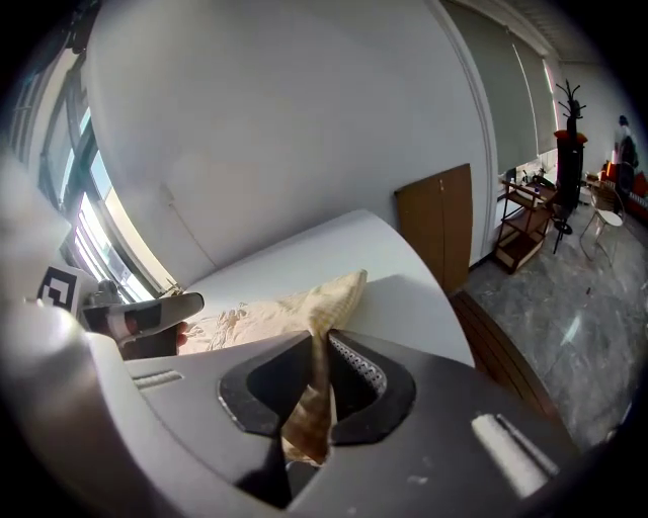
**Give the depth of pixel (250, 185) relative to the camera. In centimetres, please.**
60.7cm.

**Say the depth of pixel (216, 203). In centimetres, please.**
62.5cm.

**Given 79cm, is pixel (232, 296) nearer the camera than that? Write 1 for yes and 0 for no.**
1

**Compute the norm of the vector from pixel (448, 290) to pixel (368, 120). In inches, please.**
52.8in.

